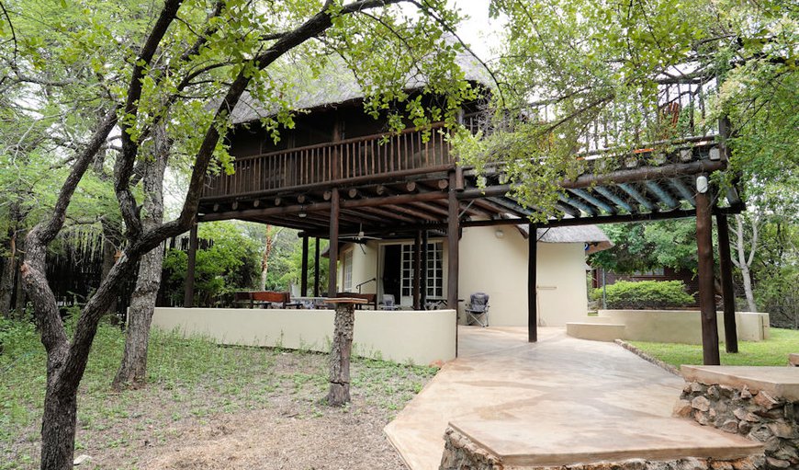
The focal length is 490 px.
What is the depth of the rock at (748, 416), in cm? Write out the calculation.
Edges: (733, 410), (759, 421)
True size ≈ 17.6 cm
Apparent size = sqrt((759 - 733)^2 + (421 - 410)^2) = 28 px
Distance from the camera = focal length * true size / apparent size = 490 * 17.6 / 28 = 308.0 cm
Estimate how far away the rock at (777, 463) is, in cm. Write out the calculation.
Edges: (765, 463), (792, 463)
True size ≈ 15.3 cm
Apparent size = 792 - 765 = 27 px
Distance from the camera = focal length * true size / apparent size = 490 * 15.3 / 27 = 277.7 cm
